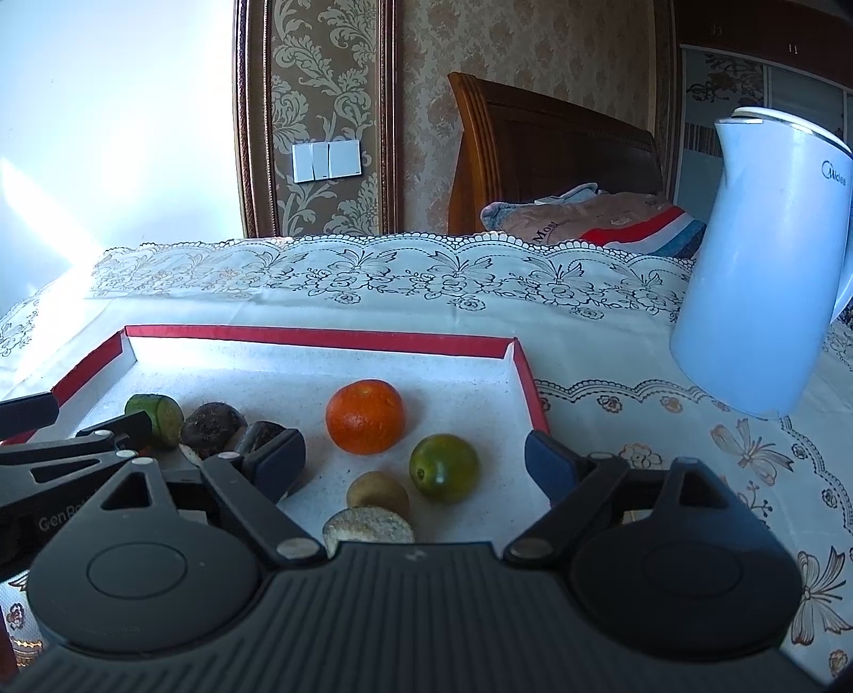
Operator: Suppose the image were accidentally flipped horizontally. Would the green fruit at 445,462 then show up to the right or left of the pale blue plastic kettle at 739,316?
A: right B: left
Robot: A
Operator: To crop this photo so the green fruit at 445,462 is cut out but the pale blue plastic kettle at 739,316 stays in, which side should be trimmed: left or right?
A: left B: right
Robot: A
